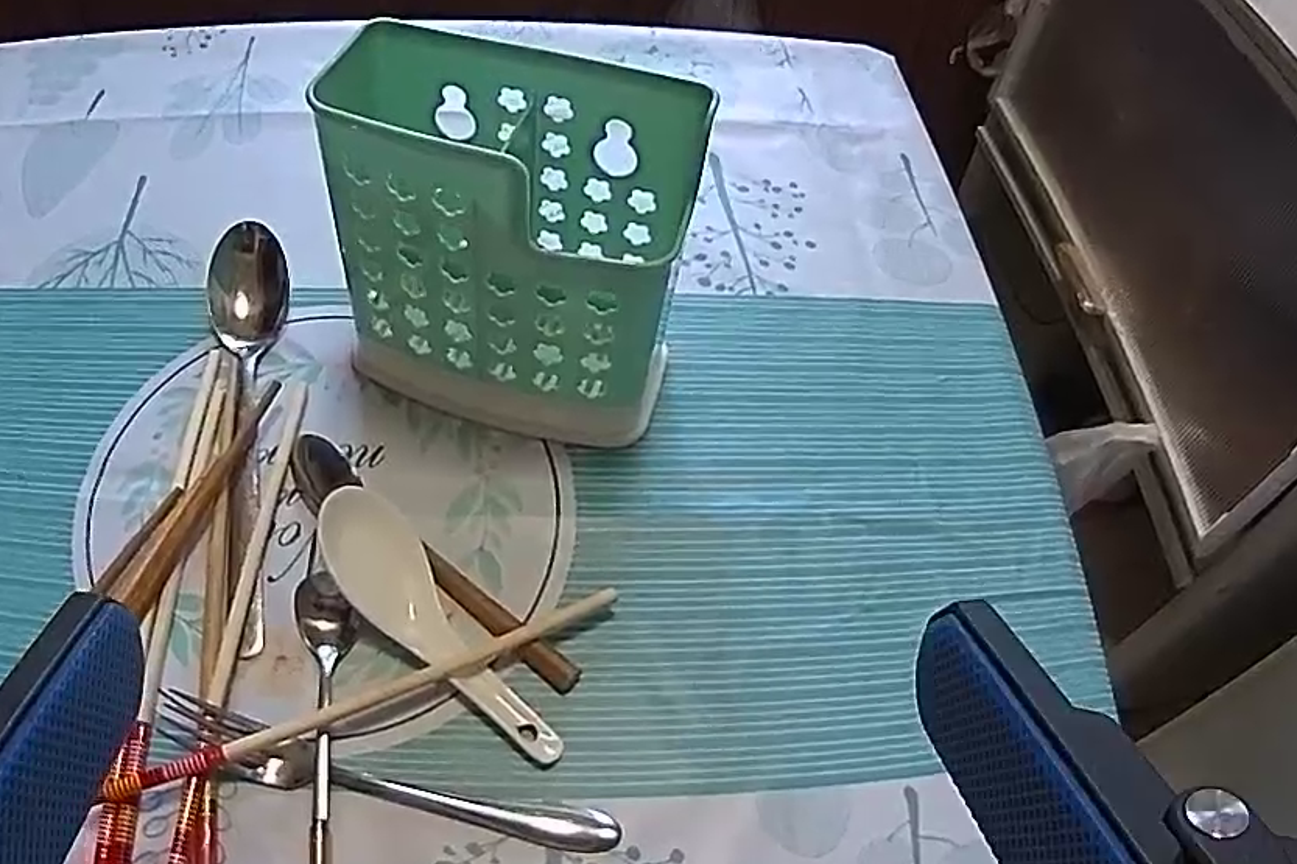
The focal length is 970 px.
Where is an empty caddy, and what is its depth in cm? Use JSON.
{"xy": [511, 231], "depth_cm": 32.4}
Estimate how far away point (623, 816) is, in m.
0.310
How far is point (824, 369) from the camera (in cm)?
43.1
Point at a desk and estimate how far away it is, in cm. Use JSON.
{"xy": [799, 526], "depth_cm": 38.0}
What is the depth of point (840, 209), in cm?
50.1
